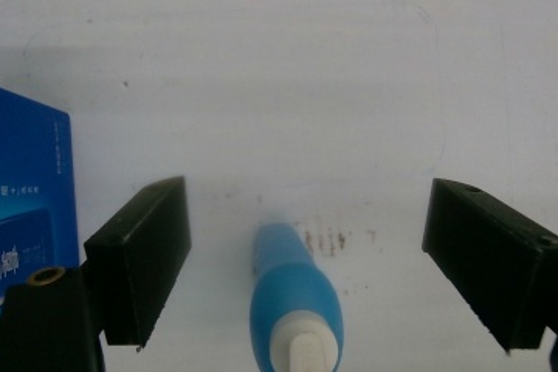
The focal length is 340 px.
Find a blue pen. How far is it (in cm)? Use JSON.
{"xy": [295, 318], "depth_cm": 16.2}
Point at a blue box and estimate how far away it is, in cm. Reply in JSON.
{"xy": [10, 202], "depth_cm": 23.9}
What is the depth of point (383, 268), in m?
0.35
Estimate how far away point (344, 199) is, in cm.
34.6
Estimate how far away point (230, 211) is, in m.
0.34
